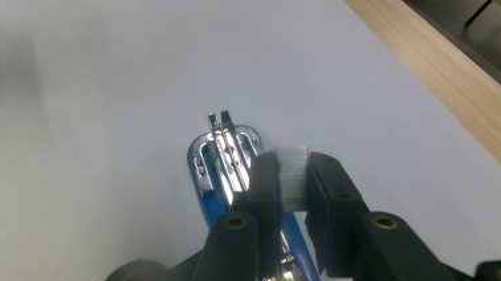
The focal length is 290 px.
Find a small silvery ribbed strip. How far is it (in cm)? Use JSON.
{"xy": [292, 174], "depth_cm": 10.5}
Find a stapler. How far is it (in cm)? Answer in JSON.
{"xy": [214, 165], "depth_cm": 19.5}
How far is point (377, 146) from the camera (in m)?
0.230
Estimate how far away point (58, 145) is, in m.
0.226
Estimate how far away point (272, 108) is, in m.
0.249
